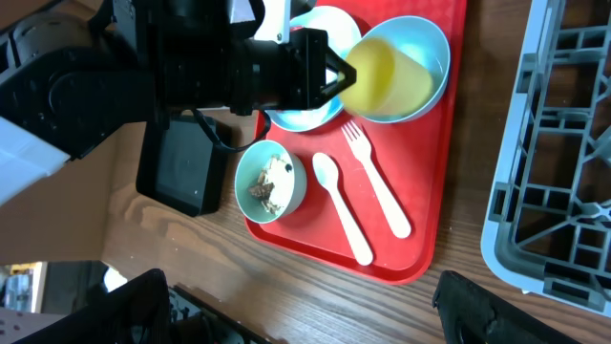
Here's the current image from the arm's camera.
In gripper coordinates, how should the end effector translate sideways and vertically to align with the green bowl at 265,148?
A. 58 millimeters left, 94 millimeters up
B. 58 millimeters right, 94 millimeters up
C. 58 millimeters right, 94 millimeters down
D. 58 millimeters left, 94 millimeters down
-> D
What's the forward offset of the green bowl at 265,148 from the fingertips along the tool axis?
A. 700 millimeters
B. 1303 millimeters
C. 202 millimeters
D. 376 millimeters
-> D
